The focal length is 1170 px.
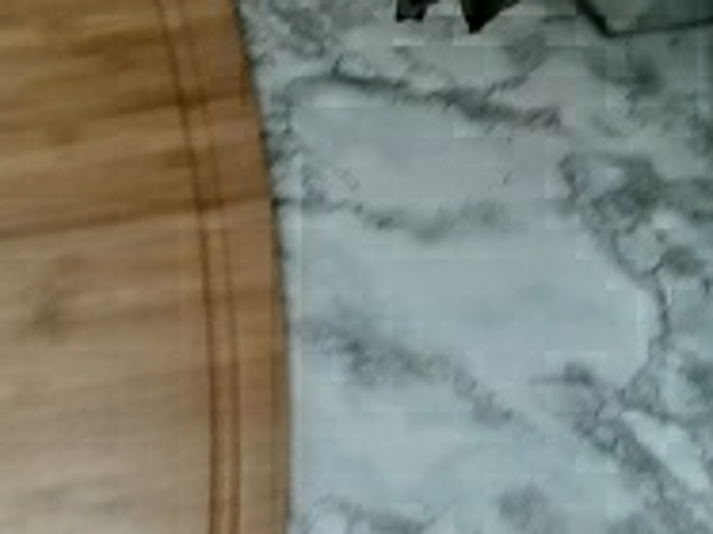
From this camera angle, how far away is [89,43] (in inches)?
15.57

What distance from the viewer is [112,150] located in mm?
392

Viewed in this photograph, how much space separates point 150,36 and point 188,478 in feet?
0.494

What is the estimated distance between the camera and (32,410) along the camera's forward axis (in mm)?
377

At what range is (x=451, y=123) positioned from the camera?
16.94 inches

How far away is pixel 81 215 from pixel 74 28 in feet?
0.215

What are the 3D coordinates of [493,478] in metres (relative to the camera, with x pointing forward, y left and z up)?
(0.414, -0.047, -0.072)

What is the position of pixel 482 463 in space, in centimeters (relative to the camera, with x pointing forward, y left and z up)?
(41.4, -4.3, -6.7)

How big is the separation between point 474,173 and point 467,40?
1.98 inches

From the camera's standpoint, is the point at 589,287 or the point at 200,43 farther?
the point at 589,287

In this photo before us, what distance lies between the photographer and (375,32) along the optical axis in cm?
43.1

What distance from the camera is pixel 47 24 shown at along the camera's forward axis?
39.4cm

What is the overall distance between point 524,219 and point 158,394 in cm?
14.5

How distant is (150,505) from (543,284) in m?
0.157

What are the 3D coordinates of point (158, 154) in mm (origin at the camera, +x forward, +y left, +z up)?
(394, 67, 38)

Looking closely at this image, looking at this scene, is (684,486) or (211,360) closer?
(211,360)

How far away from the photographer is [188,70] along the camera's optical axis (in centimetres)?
40.1

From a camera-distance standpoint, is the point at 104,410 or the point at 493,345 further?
the point at 493,345

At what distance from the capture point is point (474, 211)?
0.426 metres

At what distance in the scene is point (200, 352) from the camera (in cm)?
38.8

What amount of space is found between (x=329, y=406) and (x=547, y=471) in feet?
0.256
